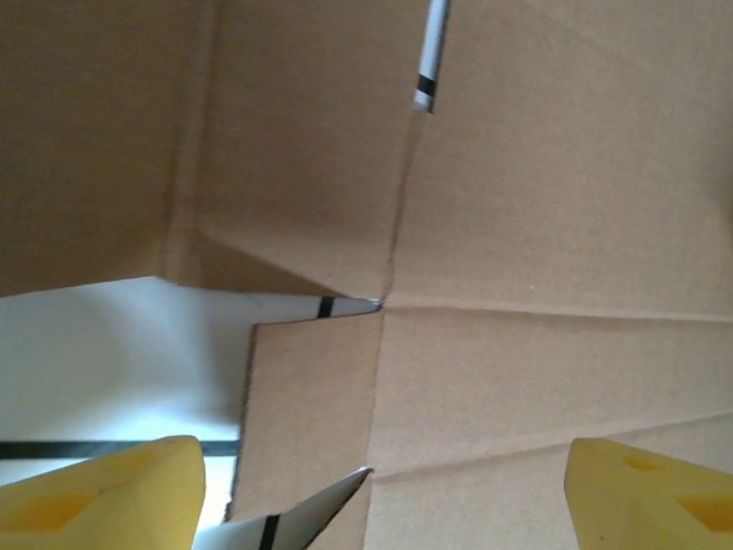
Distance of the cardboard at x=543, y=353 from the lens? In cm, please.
17.6 centimeters

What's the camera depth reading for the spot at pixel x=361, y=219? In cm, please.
12.8 centimeters

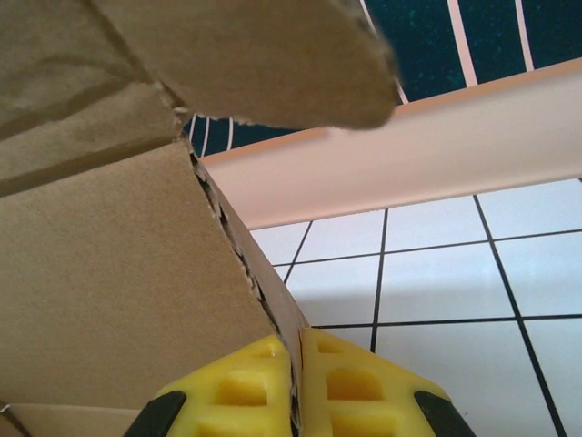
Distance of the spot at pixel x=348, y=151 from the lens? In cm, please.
46.6 centimeters

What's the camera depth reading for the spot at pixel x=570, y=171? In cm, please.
38.9 centimeters

